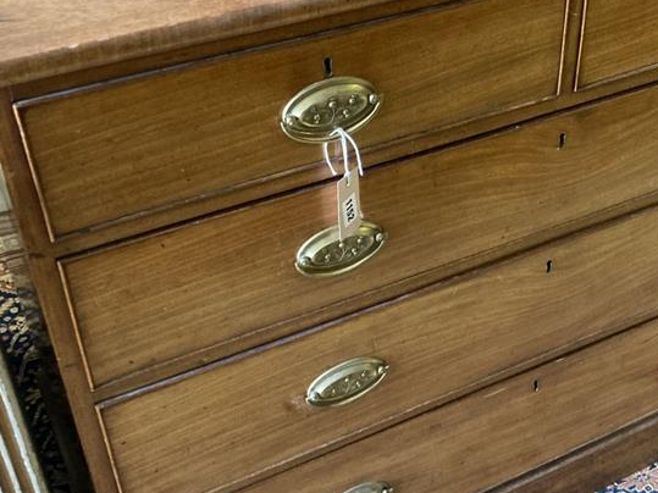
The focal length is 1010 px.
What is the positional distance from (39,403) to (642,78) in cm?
115

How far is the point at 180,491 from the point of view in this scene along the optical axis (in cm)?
118

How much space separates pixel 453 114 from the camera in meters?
1.06

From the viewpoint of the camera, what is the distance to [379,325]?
118cm

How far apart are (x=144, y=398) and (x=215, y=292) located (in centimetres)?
14

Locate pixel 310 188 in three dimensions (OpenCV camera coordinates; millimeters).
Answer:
(-18, -59, 1036)

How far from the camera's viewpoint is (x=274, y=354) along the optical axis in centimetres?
113

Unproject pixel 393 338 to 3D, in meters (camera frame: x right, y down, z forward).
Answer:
(0.08, 0.11, 1.21)

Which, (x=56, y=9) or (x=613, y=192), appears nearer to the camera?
(x=56, y=9)

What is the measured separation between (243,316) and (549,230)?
1.33 ft

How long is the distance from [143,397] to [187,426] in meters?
0.07

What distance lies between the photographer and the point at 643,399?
1.55 meters

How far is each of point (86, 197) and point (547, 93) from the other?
51cm

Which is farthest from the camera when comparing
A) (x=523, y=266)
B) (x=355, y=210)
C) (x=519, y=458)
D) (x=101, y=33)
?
(x=519, y=458)

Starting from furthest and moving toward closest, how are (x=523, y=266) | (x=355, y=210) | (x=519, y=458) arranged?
(x=519, y=458) → (x=523, y=266) → (x=355, y=210)

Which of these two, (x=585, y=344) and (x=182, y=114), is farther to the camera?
(x=585, y=344)

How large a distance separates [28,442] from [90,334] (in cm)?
15

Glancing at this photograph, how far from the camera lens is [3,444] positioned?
3.48 feet

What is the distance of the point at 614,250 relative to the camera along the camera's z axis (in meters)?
1.32

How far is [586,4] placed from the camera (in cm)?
106

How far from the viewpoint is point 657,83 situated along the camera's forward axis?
1182mm

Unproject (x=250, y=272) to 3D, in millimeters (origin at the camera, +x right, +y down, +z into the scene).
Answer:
(-80, 27, 1060)

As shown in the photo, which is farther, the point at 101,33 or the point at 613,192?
the point at 613,192
